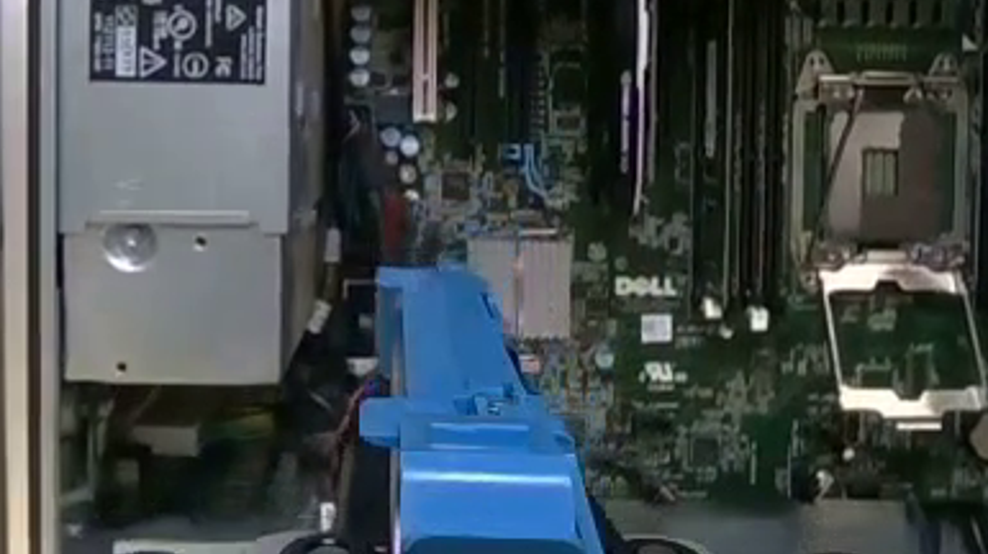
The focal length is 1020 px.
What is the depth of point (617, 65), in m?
0.37
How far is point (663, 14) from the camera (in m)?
0.44
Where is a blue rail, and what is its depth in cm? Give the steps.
Position in the image: (496, 516)
Edges: (399, 527), (583, 495)
Size in pixels = √((583 − 399)² + (527 − 495)²) = 187 px
Real size ≈ 2.1 cm
Depth = focal length × real size ÷ size in pixels = 1020 × 2.1 ÷ 187 = 11.5 cm
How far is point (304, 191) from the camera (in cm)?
33.3
